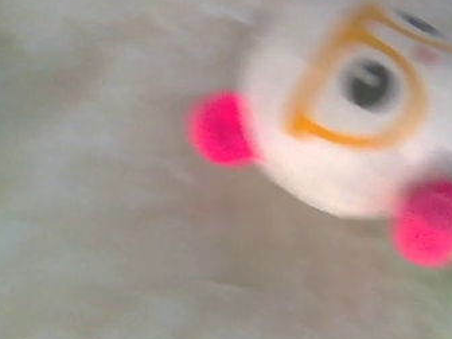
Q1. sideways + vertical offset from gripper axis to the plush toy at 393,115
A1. Right 6.6 cm, down 2.5 cm.

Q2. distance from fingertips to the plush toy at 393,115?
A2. Roughly 14.1 cm.

